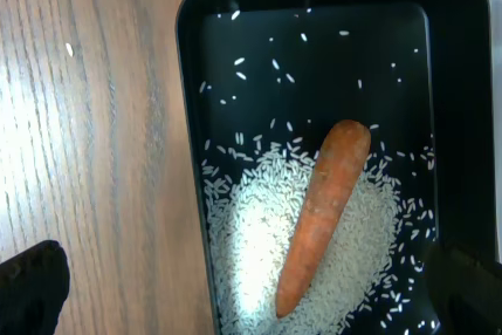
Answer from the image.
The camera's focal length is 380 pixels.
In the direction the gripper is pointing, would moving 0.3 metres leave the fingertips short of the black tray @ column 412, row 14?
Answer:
no
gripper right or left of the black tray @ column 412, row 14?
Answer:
left
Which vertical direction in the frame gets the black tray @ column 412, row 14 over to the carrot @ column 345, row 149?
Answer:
down
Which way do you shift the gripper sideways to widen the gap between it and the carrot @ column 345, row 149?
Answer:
left
